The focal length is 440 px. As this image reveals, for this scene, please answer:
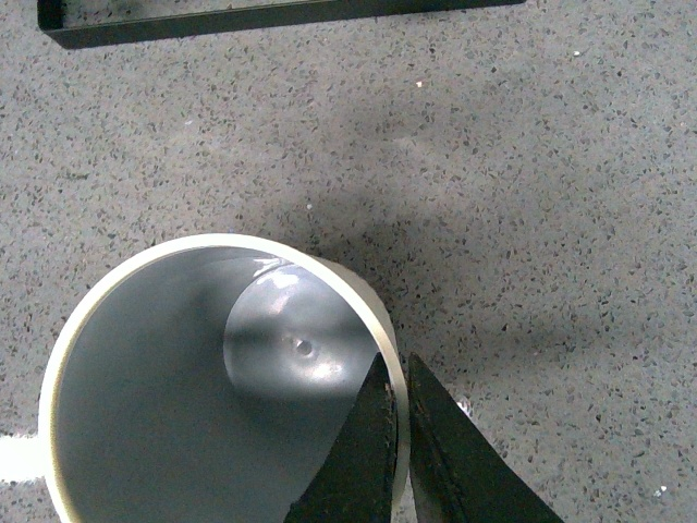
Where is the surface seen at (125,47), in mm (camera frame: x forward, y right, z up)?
(208, -108, 106)

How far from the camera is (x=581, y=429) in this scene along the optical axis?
17.7 cm

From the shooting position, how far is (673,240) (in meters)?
0.182

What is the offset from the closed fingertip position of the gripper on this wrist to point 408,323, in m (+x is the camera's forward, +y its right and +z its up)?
(0.086, 0.018, -0.002)

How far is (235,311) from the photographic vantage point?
0.169 meters

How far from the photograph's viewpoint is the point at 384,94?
0.197 m

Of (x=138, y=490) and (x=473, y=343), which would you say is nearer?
(x=138, y=490)

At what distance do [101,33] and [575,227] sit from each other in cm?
23.2

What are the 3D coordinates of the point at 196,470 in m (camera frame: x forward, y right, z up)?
(0.120, -0.042, -0.057)

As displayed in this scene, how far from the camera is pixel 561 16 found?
7.68 inches

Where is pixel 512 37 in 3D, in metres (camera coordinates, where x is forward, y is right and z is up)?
(0.196, 0.074, 0.104)

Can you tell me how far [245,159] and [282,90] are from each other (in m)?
0.036

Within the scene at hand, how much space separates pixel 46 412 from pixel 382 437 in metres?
0.069

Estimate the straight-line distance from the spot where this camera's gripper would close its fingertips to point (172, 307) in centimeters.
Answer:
6.4

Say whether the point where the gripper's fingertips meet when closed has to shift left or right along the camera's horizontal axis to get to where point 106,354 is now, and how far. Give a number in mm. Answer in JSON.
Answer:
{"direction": "left", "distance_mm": 65}

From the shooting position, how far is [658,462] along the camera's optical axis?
0.572 feet

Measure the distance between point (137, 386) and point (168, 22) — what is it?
16.7cm

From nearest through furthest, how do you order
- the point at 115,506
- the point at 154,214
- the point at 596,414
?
1. the point at 115,506
2. the point at 596,414
3. the point at 154,214

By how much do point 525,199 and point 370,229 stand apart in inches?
2.69

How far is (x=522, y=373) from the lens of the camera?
0.594ft

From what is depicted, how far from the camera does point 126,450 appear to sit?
0.344 feet

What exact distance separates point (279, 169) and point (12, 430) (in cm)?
16.8

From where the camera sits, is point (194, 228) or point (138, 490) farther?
point (194, 228)

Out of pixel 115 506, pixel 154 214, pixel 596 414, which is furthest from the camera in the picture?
pixel 154 214

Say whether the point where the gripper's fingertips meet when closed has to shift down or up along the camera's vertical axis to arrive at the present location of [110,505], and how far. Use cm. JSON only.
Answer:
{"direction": "down", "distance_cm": 3.0}

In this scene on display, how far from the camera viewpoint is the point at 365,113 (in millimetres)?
197

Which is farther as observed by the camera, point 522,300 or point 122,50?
point 122,50
